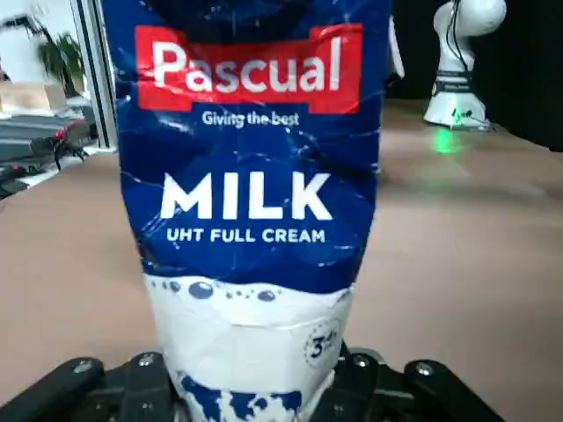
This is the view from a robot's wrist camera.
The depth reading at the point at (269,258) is 77 millimetres.
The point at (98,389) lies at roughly 101 millimetres from the camera.
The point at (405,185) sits 671 millimetres from the camera.
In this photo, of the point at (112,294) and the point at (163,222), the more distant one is the point at (112,294).
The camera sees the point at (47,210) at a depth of 541 millimetres.
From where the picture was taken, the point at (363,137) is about 74 millimetres away.
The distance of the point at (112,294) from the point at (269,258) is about 350 millimetres.
